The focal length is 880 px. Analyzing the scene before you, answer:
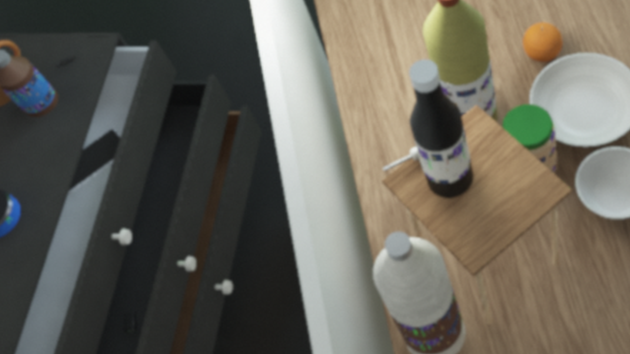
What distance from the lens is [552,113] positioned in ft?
4.52

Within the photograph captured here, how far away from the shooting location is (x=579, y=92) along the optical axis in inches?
54.60

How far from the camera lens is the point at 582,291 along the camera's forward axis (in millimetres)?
1230

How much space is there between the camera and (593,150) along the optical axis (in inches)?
52.52

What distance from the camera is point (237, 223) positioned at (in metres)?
1.89

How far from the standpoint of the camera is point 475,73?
125.1cm

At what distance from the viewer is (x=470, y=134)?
1.13 m
